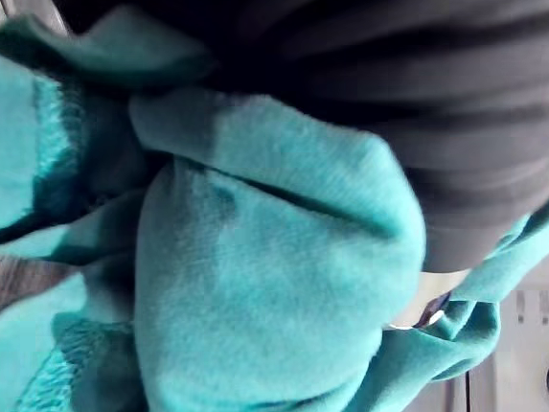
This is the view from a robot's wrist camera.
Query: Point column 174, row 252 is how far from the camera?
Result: 5.5 centimeters
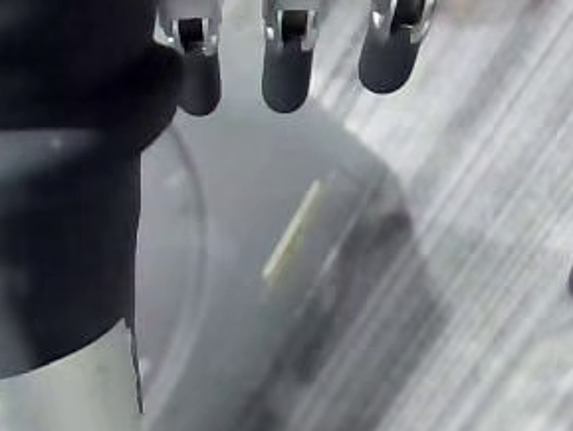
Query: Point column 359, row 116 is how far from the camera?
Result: 65.5 centimeters
